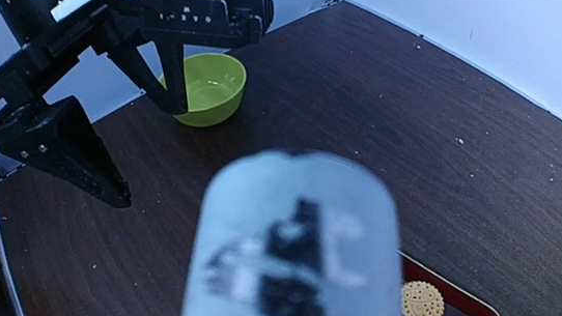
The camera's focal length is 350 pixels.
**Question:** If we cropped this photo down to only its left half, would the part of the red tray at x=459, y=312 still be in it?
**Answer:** No

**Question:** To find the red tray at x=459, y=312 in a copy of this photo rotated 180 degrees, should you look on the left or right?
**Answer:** Left

